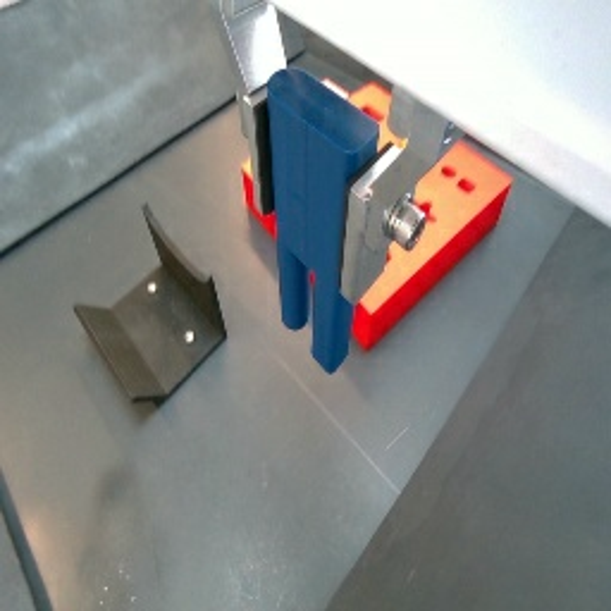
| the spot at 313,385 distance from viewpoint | 14.6in |
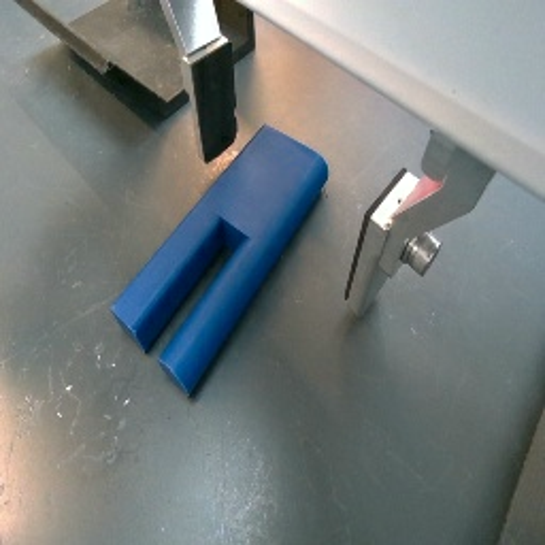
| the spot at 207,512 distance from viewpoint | 4.2in |
